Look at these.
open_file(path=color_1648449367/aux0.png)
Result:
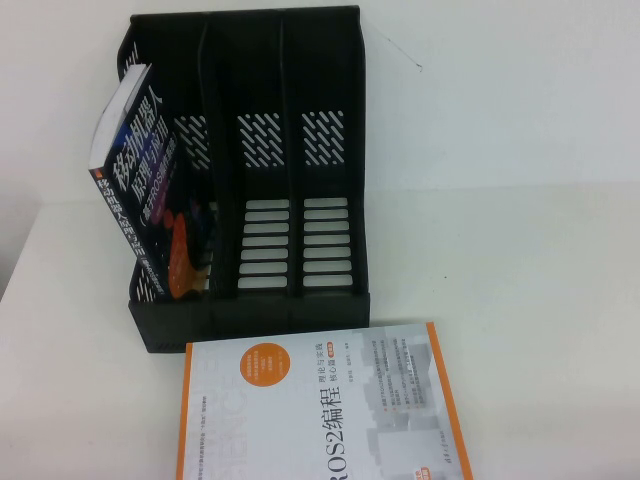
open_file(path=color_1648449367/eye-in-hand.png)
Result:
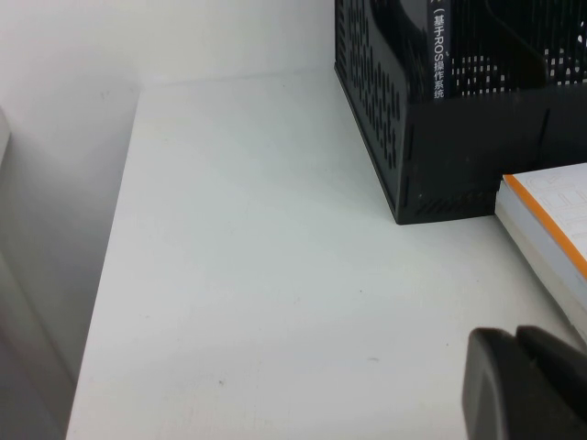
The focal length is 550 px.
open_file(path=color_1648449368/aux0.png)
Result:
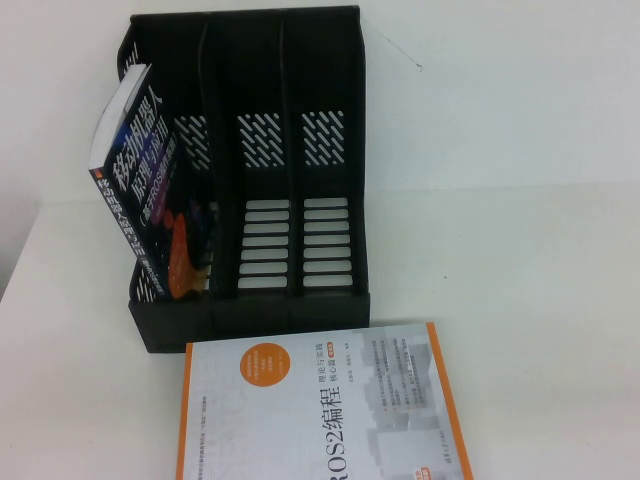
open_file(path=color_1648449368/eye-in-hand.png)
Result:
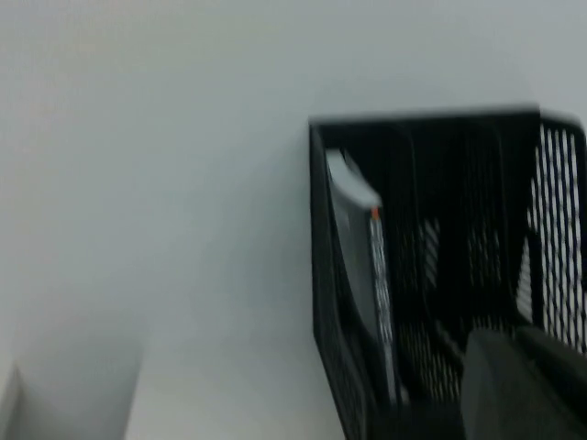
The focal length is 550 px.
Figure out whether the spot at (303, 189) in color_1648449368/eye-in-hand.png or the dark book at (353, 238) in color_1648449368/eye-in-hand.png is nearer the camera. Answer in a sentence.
Checking the dark book at (353, 238) in color_1648449368/eye-in-hand.png against the spot at (303, 189) in color_1648449368/eye-in-hand.png, the one with less depth is the dark book at (353, 238) in color_1648449368/eye-in-hand.png.

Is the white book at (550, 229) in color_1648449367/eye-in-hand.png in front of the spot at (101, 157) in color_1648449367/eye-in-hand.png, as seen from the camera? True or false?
true

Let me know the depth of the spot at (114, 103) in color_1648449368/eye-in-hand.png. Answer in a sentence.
The photo places the spot at (114, 103) in color_1648449368/eye-in-hand.png at a depth of 22.4 in.

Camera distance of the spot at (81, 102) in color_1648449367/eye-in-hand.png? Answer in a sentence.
The distance between the lens and the spot at (81, 102) in color_1648449367/eye-in-hand.png is 22.6 in.

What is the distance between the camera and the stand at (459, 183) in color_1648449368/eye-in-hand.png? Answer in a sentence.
The stand at (459, 183) in color_1648449368/eye-in-hand.png lies at roughly 24.2 in from the camera.

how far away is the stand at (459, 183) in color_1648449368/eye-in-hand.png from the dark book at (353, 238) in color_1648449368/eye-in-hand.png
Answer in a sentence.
The straight-line distance between the dark book at (353, 238) in color_1648449368/eye-in-hand.png and the stand at (459, 183) in color_1648449368/eye-in-hand.png is 8.9 in.

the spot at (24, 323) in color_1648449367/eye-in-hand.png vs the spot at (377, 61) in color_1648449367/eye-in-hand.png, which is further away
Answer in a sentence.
Checking the spot at (24, 323) in color_1648449367/eye-in-hand.png against the spot at (377, 61) in color_1648449367/eye-in-hand.png, the farther from the camera turns out to be the spot at (24, 323) in color_1648449367/eye-in-hand.png.

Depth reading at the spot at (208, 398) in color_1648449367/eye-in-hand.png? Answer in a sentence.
The spot at (208, 398) in color_1648449367/eye-in-hand.png has a depth from the camera of 11.3 in.

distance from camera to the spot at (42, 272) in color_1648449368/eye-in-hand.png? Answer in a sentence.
The distance between the lens and the spot at (42, 272) in color_1648449368/eye-in-hand.png is 23.9 in.

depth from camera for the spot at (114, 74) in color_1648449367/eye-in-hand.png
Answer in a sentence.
Seen from the camera, the spot at (114, 74) in color_1648449367/eye-in-hand.png lies at a depth of 22.1 in.

